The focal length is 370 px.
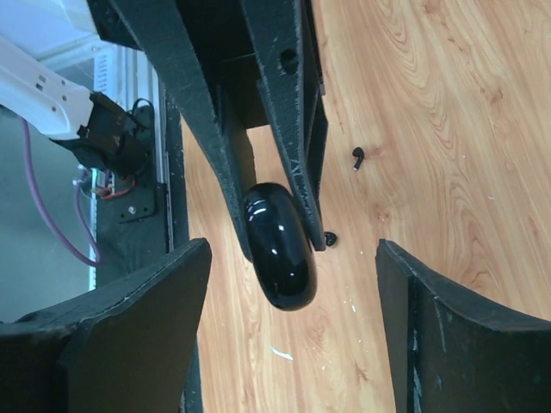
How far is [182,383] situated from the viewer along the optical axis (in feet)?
0.391

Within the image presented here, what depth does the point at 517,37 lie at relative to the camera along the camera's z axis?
0.492 m

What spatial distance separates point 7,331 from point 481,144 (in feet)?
1.706

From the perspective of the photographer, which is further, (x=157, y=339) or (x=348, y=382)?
(x=348, y=382)

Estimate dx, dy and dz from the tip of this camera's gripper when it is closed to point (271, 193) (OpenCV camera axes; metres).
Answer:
(-0.007, -0.022, -0.003)

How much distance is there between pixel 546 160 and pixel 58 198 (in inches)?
28.84

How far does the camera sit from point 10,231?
65.6 centimetres

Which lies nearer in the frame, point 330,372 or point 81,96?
point 330,372

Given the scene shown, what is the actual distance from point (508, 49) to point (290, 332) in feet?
1.607

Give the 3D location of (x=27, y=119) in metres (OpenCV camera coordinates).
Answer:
(-0.285, -0.101, 0.446)

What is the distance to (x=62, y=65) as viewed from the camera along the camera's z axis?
0.746 m

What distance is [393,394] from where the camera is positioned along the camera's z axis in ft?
1.347

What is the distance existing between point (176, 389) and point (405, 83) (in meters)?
0.518

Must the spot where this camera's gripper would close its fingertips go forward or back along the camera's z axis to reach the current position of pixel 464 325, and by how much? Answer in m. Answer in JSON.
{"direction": "back", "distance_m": 0.087}

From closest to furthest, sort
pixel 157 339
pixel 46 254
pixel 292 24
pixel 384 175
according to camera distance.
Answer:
pixel 157 339 → pixel 292 24 → pixel 384 175 → pixel 46 254

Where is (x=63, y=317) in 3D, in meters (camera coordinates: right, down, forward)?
(-0.042, 0.022, 0.076)

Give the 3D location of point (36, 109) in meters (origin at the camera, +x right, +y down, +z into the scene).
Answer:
(-0.266, -0.108, 0.431)

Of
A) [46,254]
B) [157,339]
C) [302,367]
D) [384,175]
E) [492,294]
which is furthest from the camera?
[46,254]

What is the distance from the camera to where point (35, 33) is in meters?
0.728

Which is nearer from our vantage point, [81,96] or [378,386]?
[378,386]

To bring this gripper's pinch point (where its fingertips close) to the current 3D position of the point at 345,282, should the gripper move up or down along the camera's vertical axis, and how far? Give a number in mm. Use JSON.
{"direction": "down", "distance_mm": 80}

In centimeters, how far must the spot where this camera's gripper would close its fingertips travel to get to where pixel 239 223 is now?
2.4

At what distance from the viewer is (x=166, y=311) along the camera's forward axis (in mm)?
107

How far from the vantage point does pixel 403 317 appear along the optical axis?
9.7cm

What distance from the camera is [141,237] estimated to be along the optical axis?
571 mm

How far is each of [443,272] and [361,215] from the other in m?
0.124

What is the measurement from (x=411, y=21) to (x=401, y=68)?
87 millimetres
